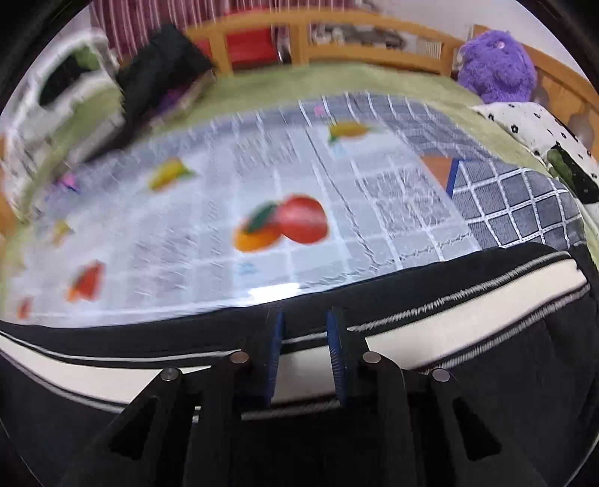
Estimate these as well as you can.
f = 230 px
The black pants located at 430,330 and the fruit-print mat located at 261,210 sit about 168 millimeters from each other.
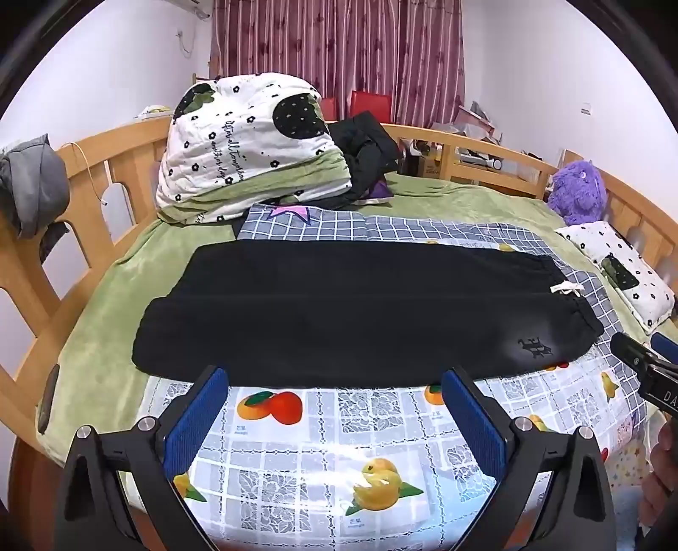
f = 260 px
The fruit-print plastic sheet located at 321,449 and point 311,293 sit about 275 millimeters from each other.
